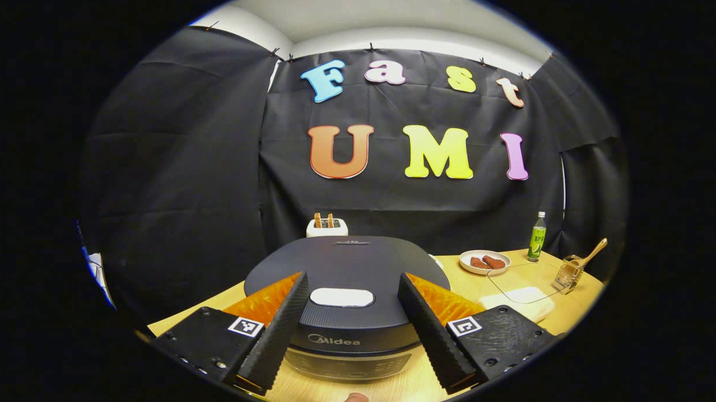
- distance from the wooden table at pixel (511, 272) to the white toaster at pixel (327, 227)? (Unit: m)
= 0.649
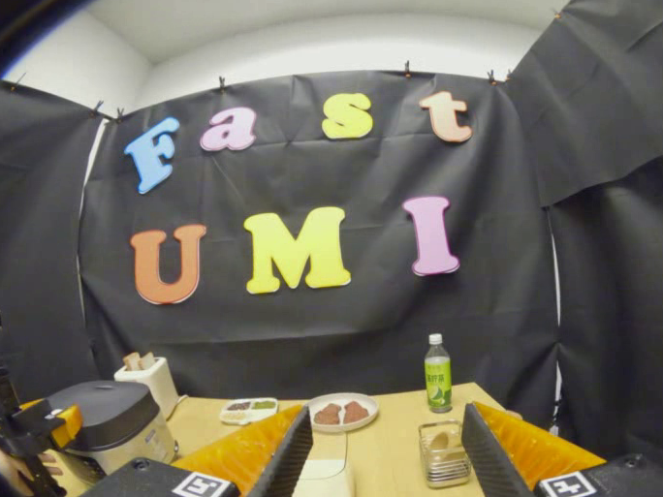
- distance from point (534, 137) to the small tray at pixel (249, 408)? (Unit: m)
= 1.408
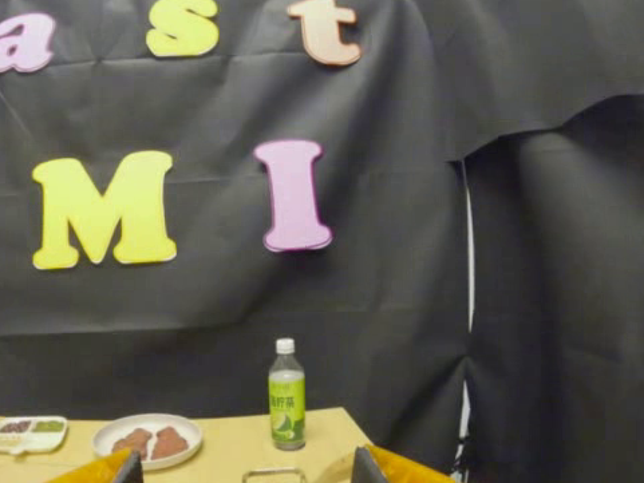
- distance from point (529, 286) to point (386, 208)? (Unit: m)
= 0.420
